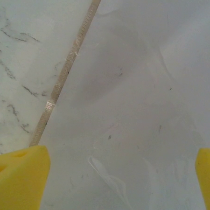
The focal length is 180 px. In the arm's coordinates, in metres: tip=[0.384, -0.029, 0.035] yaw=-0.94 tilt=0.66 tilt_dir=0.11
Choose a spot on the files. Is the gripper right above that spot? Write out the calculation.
Files: pixel (173, 81)
Where the gripper would land: (109, 146)
Error right in the picture ~ 0.049 m
Error up in the picture ~ 0.045 m
Picture right, in the arm's axes = (cos(yaw), sin(yaw)) = (cos(-0.94), sin(-0.94)) = (0.590, -0.808)
Picture up, in the arm's axes = (-sin(yaw), cos(yaw)) = (0.808, 0.590)
Move = error right * picture right + error up * picture up = 0.049 * (0.590, -0.808) + 0.045 * (0.808, 0.590) = (0.065, -0.013) m
New position = tip + move = (0.384, -0.029) + (0.065, -0.013) = (0.449, -0.042) m
Distance to move = sqrt(0.065**2 + (-0.013)**2) = 0.066 m
Lined up (within 0.02 m)? 0.066 >= 0.02, so no
